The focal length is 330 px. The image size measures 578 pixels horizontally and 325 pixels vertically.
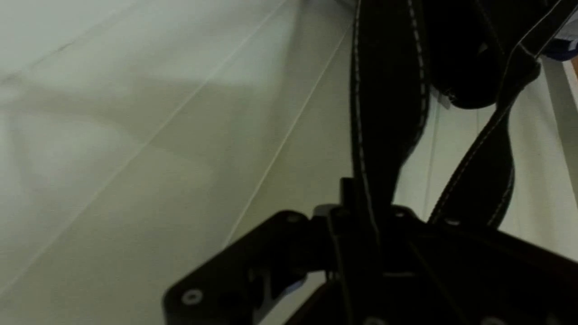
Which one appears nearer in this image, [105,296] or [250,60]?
[105,296]

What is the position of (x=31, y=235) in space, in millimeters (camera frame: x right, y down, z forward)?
(-138, 38, 177)

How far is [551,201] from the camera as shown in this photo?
20.74 inches

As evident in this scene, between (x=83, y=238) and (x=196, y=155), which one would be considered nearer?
(x=83, y=238)

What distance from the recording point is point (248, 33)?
337 mm

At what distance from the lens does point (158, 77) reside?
0.855ft

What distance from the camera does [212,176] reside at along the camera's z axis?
0.248m

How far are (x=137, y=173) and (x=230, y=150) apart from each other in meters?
0.072

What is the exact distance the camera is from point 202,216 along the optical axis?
0.754 ft

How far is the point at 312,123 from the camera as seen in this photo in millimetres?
328

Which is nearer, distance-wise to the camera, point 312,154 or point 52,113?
point 52,113

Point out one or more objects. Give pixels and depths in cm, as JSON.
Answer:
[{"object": "strap", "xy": [389, 99], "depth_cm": 15.2}]

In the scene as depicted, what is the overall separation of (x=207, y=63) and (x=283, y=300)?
0.236m

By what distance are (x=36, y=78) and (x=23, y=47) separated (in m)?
0.024

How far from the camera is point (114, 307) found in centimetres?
18.2

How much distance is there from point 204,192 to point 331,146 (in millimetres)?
139

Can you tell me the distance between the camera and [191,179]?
0.781 feet

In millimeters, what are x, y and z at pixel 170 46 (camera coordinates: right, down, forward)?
(-102, -100, 280)
